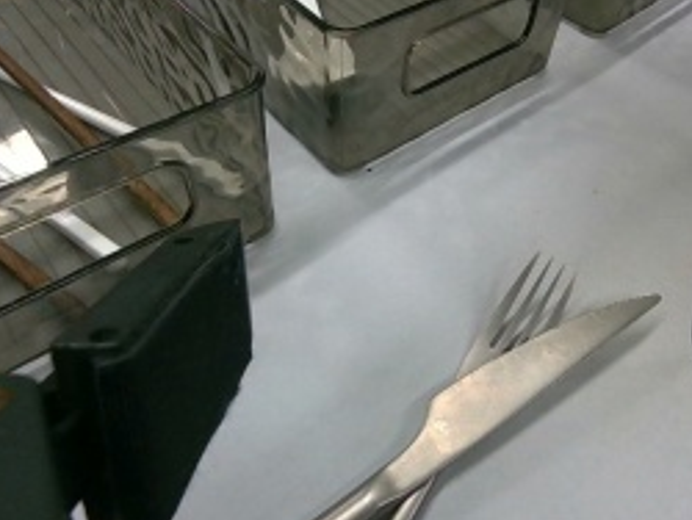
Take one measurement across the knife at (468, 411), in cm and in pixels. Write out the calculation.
True span ~ 1.9 cm
Edges: (451, 388), (486, 434)
Span in the image = sqrt((486 - 451)**2 + (434 - 388)**2) = 58 px
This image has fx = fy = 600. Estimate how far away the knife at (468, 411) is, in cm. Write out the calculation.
Distance from the camera = focal length * true span / span in the image = 600 * 1.9 / 58 = 19.7 cm
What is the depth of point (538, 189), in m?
0.281
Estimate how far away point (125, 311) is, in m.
0.069
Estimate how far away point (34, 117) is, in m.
0.277
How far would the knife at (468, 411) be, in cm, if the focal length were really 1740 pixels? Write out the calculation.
Distance from the camera = focal length * true span / span in the image = 1740 * 1.9 / 58 = 57.0 cm
